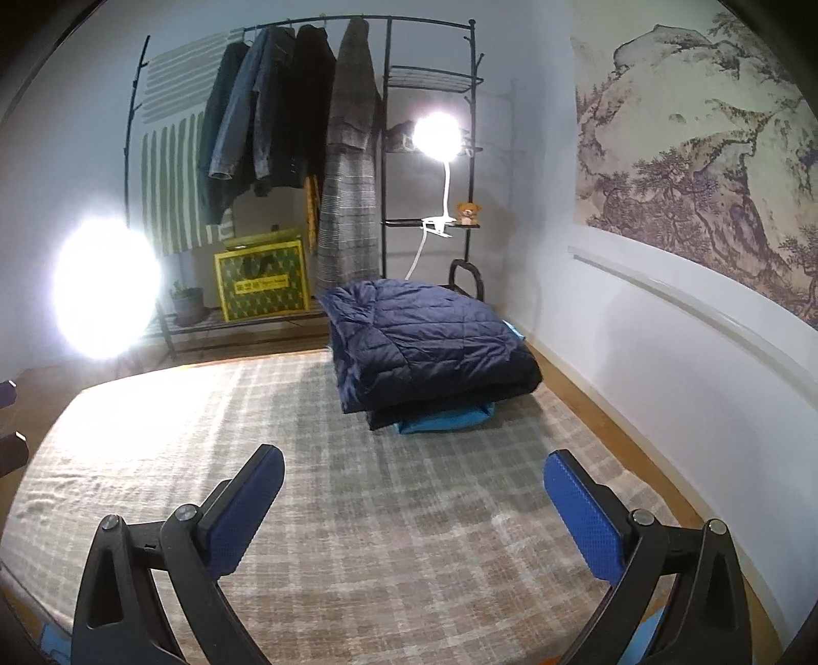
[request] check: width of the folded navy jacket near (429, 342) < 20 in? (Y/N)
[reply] Y
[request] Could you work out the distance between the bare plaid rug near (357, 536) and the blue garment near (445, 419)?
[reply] Roughly 21.1 cm
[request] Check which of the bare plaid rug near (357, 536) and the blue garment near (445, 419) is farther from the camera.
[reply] The blue garment
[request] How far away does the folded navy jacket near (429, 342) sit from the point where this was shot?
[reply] Roughly 44.2 cm
